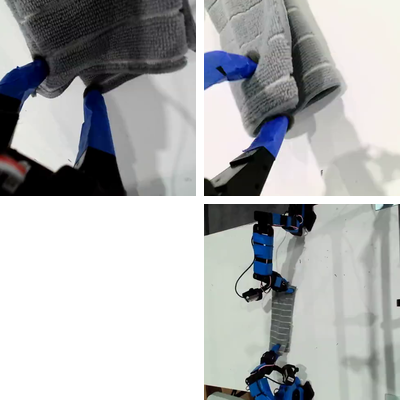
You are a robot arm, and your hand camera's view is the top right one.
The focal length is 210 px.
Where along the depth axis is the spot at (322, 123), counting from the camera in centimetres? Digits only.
18.5
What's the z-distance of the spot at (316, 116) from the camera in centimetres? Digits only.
18.7
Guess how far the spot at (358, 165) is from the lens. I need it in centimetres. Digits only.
16.8
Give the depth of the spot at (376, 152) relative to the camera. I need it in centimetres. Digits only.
15.8
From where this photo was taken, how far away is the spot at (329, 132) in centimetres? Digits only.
18.2
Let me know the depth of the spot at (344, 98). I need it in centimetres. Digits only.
16.8
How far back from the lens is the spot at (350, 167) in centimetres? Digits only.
17.3
